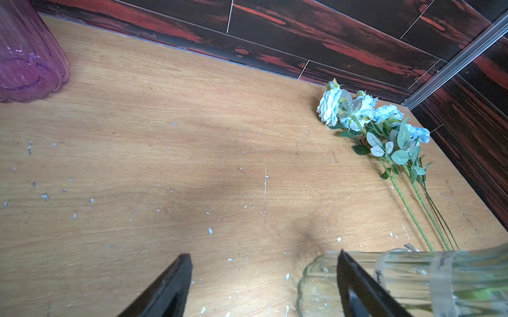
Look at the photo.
Input: After turning this image 90 degrees to the right, is the green stem @ (392, 178) in the bottom or top half?
Output: bottom
Input: With a depth crop keeping only points closer than some threshold, which of the green stem @ (392, 178) or the vase @ (452, 283) could be kept while the other is removed?
Output: the vase
